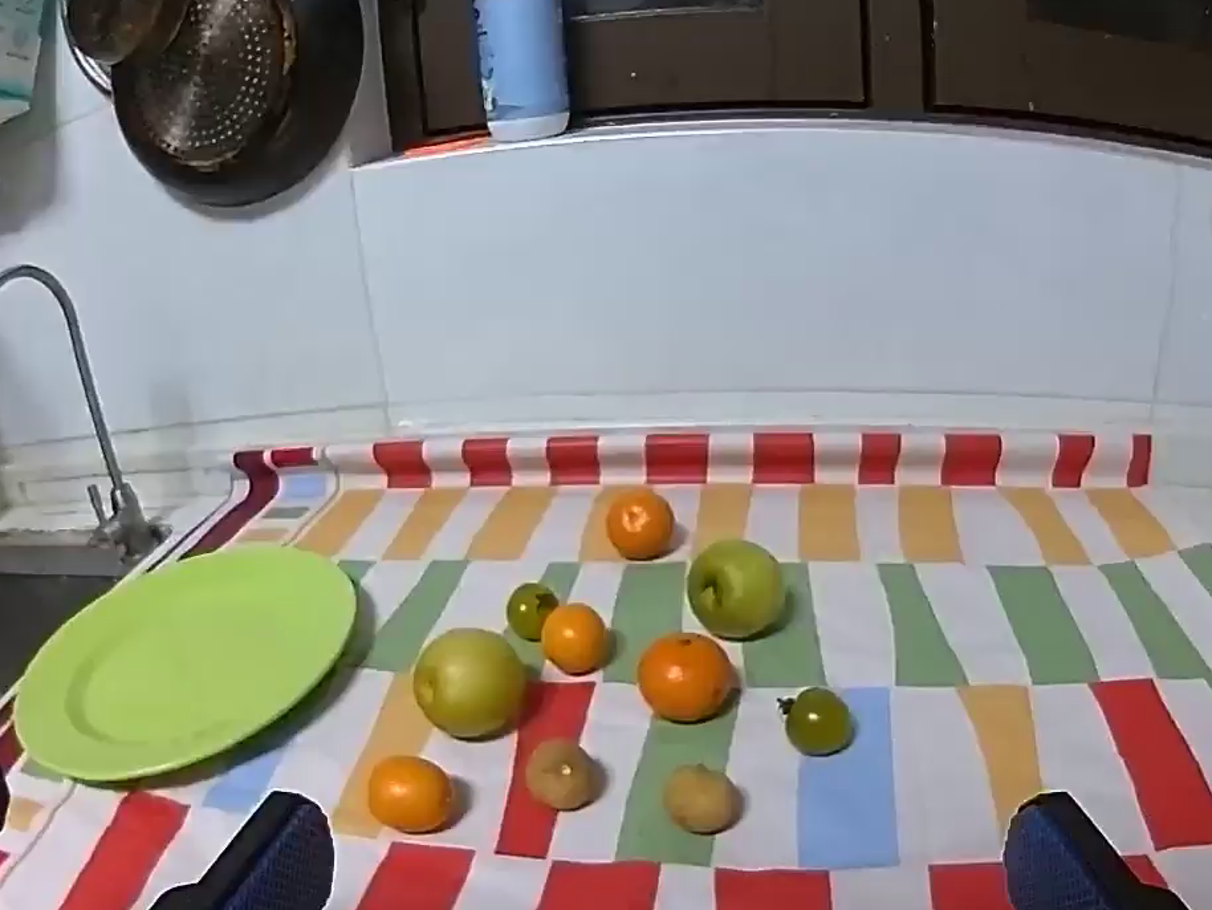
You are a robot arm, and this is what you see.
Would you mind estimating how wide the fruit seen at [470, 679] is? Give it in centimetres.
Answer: 5.0 cm
